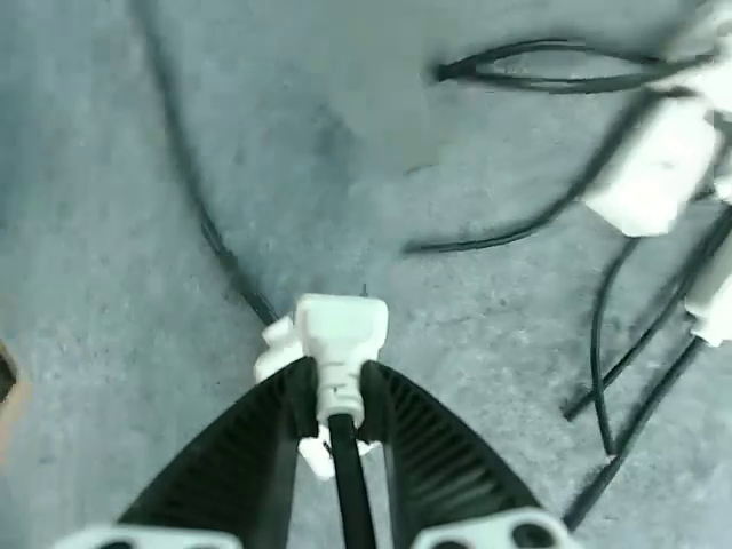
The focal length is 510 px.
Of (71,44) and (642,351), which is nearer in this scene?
(71,44)

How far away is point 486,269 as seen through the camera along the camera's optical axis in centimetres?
20.8

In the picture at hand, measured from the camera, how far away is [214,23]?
0.19 meters

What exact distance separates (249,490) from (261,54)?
0.16 metres

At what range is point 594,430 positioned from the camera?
0.703ft

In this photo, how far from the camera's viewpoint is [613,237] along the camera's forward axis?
21.5cm

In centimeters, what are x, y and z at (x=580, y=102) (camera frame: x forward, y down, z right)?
(21.2, -7.1, 8.2)

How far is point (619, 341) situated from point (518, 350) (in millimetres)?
44

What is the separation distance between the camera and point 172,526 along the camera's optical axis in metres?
0.08

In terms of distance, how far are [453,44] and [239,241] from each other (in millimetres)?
114

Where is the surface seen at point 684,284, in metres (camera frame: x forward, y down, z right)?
(0.217, 0.004, 0.128)

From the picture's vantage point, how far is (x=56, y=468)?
0.19 m

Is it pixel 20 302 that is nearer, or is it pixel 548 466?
pixel 20 302

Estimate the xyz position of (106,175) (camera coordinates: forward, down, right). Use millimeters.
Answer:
(189, -36, -99)

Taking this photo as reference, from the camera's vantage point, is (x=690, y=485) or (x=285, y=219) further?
(x=690, y=485)

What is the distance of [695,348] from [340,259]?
151 millimetres

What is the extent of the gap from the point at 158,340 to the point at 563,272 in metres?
0.16

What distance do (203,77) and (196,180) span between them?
0.125 feet

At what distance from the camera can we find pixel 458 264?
207 mm

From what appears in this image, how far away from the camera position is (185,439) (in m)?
0.20

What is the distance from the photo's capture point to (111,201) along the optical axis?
190 mm
